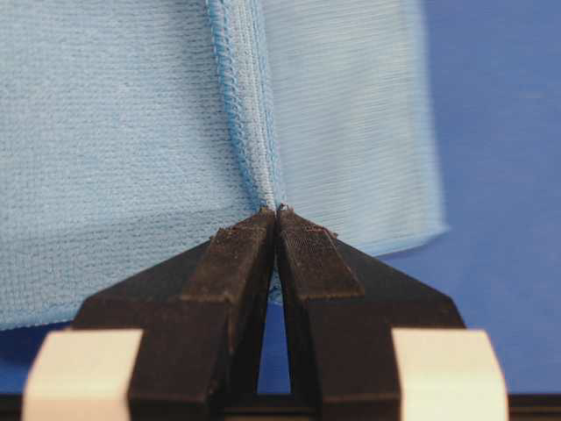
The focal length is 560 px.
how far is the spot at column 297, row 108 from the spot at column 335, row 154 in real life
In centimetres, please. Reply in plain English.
A straight line from the spot at column 335, row 154 to the spot at column 297, row 108 would be 1.8 centimetres long.
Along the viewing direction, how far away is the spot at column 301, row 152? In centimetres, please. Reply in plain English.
The z-distance from the camera to the spot at column 301, row 152 is 16.5 centimetres.
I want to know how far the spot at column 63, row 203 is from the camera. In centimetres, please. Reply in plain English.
The camera sees the spot at column 63, row 203 at a depth of 14.7 centimetres.
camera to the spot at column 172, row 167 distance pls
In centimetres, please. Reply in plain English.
The spot at column 172, row 167 has a depth from the camera of 14.9 centimetres.
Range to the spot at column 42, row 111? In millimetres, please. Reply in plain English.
The camera sees the spot at column 42, row 111 at a depth of 147 millimetres.
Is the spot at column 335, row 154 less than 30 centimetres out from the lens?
Yes.
